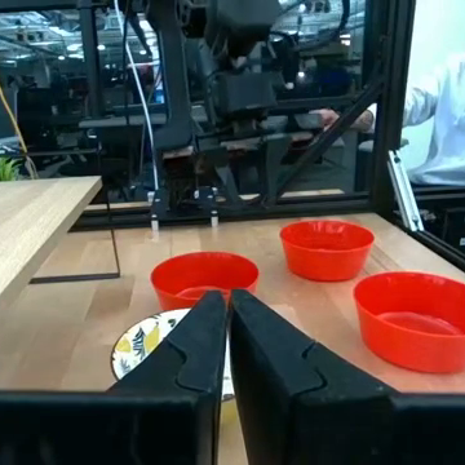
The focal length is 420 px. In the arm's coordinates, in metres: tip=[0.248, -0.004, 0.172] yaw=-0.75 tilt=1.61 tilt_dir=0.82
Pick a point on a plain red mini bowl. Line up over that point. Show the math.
Plain red mini bowl: at (430, 318)
Spot straight below the gripper: below the image
Error right in the image ≈ 0.229 m
Error up in the image ≈ 0.284 m
Image right, in the arm's axes = (cos(yaw), sin(yaw)) = (cos(-0.75), sin(-0.75)) = (0.732, -0.682)
Image up, in the arm's axes = (-sin(yaw), cos(yaw)) = (0.682, 0.732)
Move = error right · image right + error up · image up = 0.229 · (0.732, -0.682) + 0.284 · (0.682, 0.732) = (0.361, 0.052) m
Target = tip + move = (0.248, -0.004) + (0.361, 0.052) = (0.609, 0.048) m
Distance to move = √(0.361² + 0.052²) = 0.365 m
Lined up before the move (within 0.02 m)? 0.365 ≥ 0.02, so no
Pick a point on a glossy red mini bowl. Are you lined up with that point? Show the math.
Glossy red mini bowl: at (194, 273)
Spot straight below the gripper: below the image
Error right in the image ≈ -0.012 m
Error up in the image ≈ 0.371 m
Image right, in the arm's axes = (cos(yaw), sin(yaw)) = (cos(-0.75), sin(-0.75)) = (0.732, -0.682)
Image up, in the arm's axes = (-sin(yaw), cos(yaw)) = (0.682, 0.732)
Move = error right · image right + error up · image up = -0.012 · (0.732, -0.682) + 0.371 · (0.682, 0.732) = (0.244, 0.280) m
Target = tip + move = (0.248, -0.004) + (0.244, 0.280) = (0.492, 0.276) m
Distance to move = √(0.244² + 0.280²) = 0.371 m
Lined up (within 0.02 m)? 0.371 ≥ 0.02, so no
